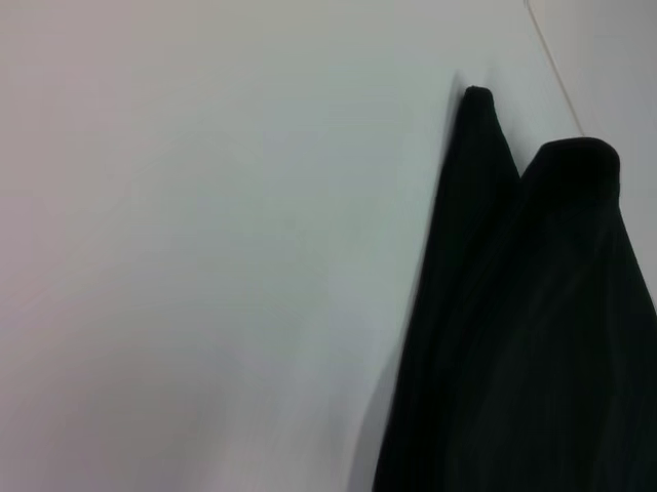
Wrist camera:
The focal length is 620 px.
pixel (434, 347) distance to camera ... 23.6 centimetres
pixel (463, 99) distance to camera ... 28.6 centimetres
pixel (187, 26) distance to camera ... 15.7 centimetres
